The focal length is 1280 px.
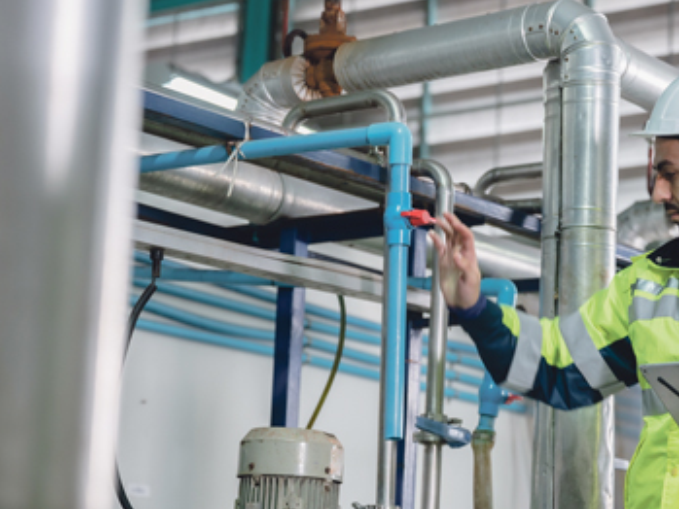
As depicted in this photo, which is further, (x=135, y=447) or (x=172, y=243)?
(x=135, y=447)

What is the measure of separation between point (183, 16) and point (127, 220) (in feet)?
27.4

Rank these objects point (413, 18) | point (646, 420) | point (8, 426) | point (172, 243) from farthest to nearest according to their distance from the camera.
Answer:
point (413, 18) > point (172, 243) > point (646, 420) > point (8, 426)

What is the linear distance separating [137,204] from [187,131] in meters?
0.87

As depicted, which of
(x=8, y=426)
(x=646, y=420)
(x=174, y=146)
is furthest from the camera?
(x=174, y=146)

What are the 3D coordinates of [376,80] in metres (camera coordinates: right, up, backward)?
(0.13, 0.61, -4.53)

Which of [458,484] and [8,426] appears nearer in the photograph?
[8,426]

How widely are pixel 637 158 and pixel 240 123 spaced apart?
4.45 m

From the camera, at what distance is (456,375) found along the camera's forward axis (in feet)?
20.6

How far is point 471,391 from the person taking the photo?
647 cm

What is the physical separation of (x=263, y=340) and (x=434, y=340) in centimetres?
245

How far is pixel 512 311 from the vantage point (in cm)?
242

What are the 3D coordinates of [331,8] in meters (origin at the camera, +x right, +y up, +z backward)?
(-0.03, 0.90, -4.74)

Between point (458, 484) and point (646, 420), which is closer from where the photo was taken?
point (646, 420)

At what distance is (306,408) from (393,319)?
3.02 m

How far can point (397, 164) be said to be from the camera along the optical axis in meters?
3.19

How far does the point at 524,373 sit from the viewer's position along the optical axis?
2.45 meters

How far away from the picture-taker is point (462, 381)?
633 cm

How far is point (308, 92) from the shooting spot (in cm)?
490

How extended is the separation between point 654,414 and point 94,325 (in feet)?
6.30

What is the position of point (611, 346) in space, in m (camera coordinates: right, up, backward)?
(0.53, -0.18, -2.46)

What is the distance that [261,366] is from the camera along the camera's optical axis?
5.71 m

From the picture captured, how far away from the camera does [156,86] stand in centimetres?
331
